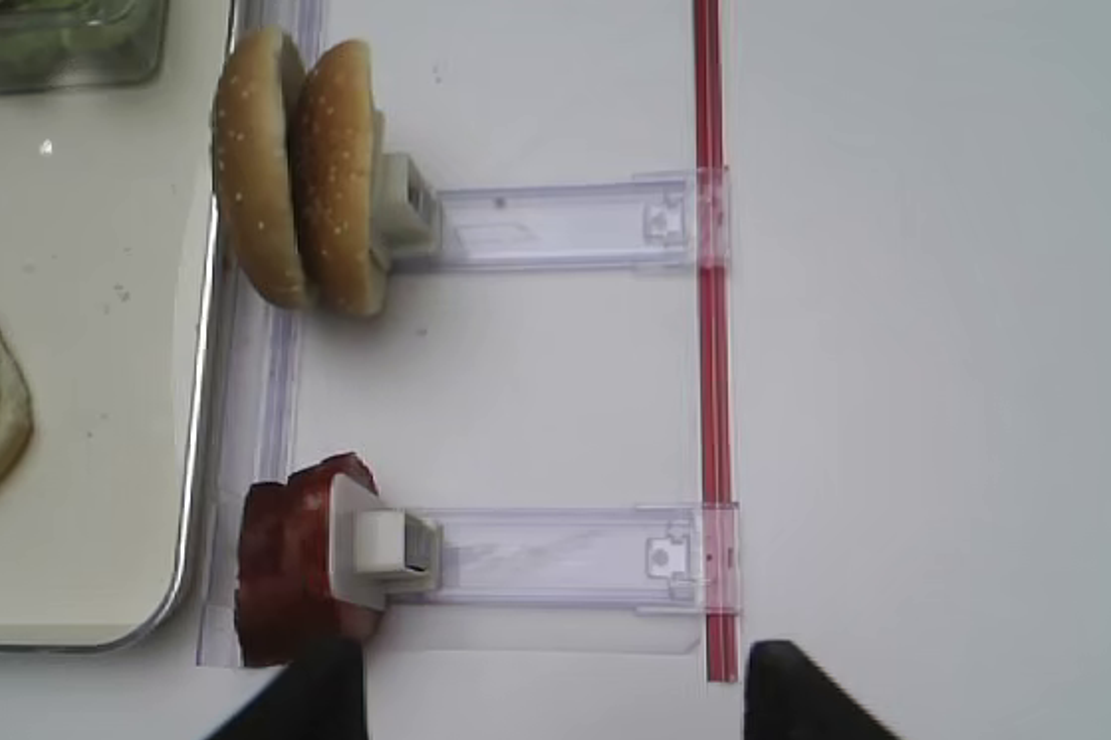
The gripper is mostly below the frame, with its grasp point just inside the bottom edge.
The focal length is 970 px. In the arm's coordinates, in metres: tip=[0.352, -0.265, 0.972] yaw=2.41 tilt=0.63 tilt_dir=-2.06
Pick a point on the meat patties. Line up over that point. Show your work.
Meat patties: at (294, 556)
Spot straight below the gripper: (660, 687)
Error right in the image ≈ -0.105 m
Error up in the image ≈ 0.039 m
Image right, in the arm's axes = (cos(yaw), sin(yaw)) = (cos(2.41), sin(2.41)) = (-0.744, 0.668)
Image up, in the arm's axes = (-sin(yaw), cos(yaw)) = (-0.668, -0.744)
Move = error right × image right + error up × image up = -0.105 × (-0.744, 0.668) + 0.039 × (-0.668, -0.744) = (0.052, -0.099) m
Goal = tip + move = (0.352, -0.265) + (0.052, -0.099) = (0.404, -0.364) m
Length of the move = √(0.052² + (-0.099)²) = 0.112 m
Lined up to begin with (within 0.02 m)? 0.112 ≥ 0.02, so no
